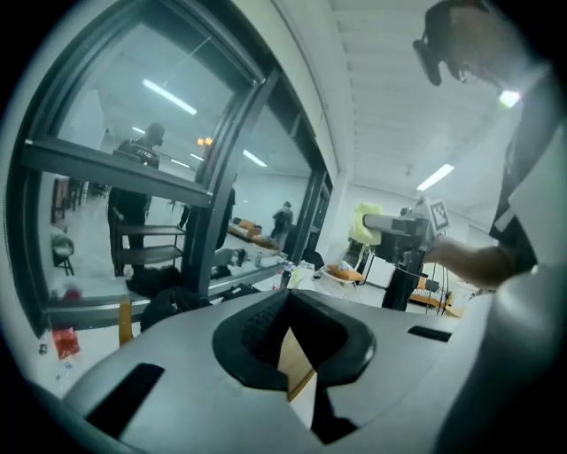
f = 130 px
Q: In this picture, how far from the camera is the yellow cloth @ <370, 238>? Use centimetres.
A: Around 23.0 cm.
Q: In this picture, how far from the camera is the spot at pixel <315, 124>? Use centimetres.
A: Around 125.9 cm.
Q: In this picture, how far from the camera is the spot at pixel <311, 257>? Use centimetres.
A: Around 242.0 cm.
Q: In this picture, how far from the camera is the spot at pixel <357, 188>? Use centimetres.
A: Around 336.7 cm.
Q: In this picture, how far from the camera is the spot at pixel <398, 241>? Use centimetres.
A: Around 21.4 cm.
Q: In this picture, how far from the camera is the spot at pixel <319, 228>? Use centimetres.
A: Around 286.2 cm.
